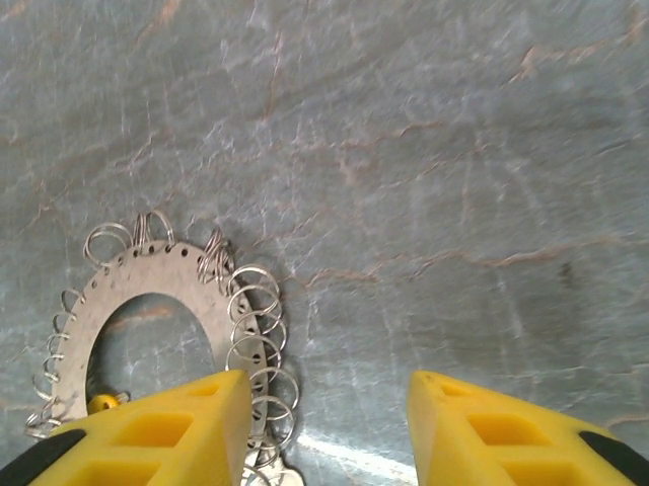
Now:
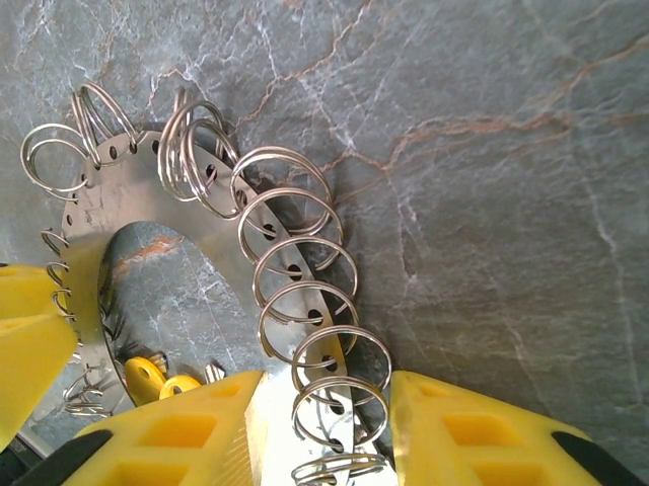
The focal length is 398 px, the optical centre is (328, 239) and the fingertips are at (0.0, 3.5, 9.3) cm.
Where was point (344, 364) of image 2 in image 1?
[268, 388]
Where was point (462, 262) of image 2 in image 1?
[334, 334]
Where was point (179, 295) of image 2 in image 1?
[162, 346]
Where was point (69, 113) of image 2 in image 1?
[123, 219]
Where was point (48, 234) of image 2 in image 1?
[68, 292]
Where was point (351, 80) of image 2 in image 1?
[300, 244]
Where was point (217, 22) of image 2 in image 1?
[241, 203]
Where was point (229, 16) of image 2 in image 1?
[248, 202]
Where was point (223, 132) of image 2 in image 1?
[231, 253]
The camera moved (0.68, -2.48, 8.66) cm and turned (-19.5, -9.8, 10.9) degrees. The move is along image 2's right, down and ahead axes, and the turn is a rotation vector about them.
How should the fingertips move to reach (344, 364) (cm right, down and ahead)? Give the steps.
In image 1: (268, 388)
Lens distortion: small
With the camera's turn undone = (268, 388) rotated by (19.5, 9.8, -10.9) degrees = (353, 248)
Disparity in y = 248 - 364 = -116 px
Pixels from centre = 248 - 239 = 9 px
Depth = (focal length * move down - pixels from centre * move ahead) / disparity = (398 * (-2.48) - 9 * 8.66) / (-116) = (-987.04 - 77.94) / (-116) = -1064.98 / (-116) = 9.2 cm
Right of the camera = (x - centre x) * depth / focal length = (344 - 328) * 9.2 / 398 = 0.4 cm
Down from the camera = (y - centre y) * depth / focal length = (364 - 239) * 9.2 / 398 = 2.9 cm
Offset = (right, down, depth) - fingertips = (0.4, 2.9, 9.2) - (0.0, 3.5, 9.3) = (0.4, -0.6, -0.1) cm
Between the fingers? yes
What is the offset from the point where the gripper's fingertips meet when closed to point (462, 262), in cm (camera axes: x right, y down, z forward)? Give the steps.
In image 1: (334, 334)
Lens distortion: small
With the camera's turn undone = (334, 334) rotated by (19.5, 9.8, -10.9) degrees = (407, 188)
Disparity in y = 188 - 262 = -74 px
Pixels from centre = 188 - 239 = -51 px
Depth = (focal length * move down - pixels from centre * move ahead) / disparity = (398 * (-2.48) - (-51) * 8.66) / (-74) = (-987.04 - (-441.66)) / (-74) = -545.38 / (-74) = 7.4 cm
Right of the camera = (x - centre x) * depth / focal length = (462 - 328) * 7.4 / 398 = 2.5 cm
Down from the camera = (y - centre y) * depth / focal length = (262 - 239) * 7.4 / 398 = 0.4 cm
Offset = (right, down, depth) - fingertips = (2.5, 0.4, 7.4) - (0.0, 3.5, 9.3) = (2.5, -3.1, -1.9) cm
Between the fingers? no
